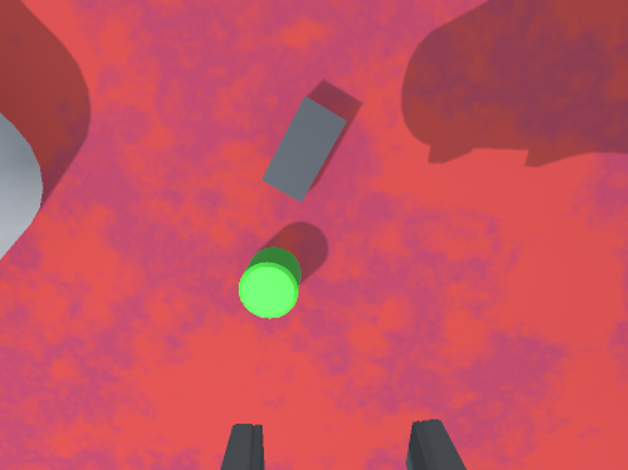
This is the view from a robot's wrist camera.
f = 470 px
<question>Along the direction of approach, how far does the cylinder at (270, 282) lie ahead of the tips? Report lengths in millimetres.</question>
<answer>I'd say 94 millimetres.</answer>
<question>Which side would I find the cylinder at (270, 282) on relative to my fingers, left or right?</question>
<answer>That's left.</answer>
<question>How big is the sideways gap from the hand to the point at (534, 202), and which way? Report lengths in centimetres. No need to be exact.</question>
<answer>Estimate: 10 centimetres right.</answer>
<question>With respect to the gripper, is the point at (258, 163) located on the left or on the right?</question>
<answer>For the point at (258, 163), it's left.</answer>
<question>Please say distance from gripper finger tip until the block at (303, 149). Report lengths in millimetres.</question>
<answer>120 millimetres.</answer>
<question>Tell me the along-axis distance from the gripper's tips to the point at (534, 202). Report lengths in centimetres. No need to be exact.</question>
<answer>About 12 centimetres, forward only.</answer>
